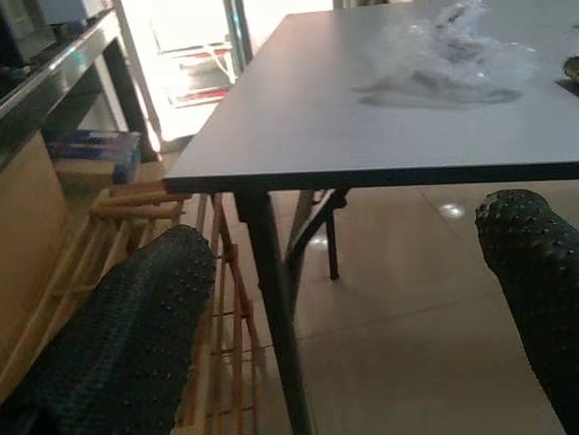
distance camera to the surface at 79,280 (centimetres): 68.0
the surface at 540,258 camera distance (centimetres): 7.5
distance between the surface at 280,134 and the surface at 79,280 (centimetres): 45.2
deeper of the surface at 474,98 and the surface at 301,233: surface at 301,233
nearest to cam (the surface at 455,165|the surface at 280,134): surface at 455,165
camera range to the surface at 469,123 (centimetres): 35.5
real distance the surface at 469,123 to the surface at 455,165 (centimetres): 7.7
